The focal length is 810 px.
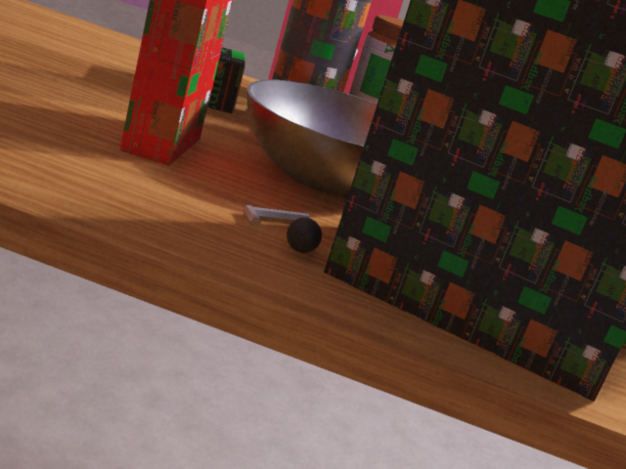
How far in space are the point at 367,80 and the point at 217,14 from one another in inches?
8.57

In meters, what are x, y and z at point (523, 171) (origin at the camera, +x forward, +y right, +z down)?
(0.481, 0.126, -0.038)

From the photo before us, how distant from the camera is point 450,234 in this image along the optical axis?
1.674 feet

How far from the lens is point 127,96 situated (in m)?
0.81

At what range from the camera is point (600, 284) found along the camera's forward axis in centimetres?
47.7

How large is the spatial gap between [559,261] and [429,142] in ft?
0.35

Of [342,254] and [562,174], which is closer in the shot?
[562,174]

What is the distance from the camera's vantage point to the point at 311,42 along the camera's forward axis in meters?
0.80

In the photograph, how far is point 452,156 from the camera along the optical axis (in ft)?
1.63

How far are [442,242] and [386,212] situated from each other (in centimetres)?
4.1

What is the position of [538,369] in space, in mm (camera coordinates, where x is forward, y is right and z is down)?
(506, 141, 85)

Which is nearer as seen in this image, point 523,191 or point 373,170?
point 523,191

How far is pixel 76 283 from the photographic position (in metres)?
1.99

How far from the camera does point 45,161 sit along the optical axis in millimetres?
599

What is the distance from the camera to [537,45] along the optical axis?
1.512 ft

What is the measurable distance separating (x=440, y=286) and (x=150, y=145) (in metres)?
0.28
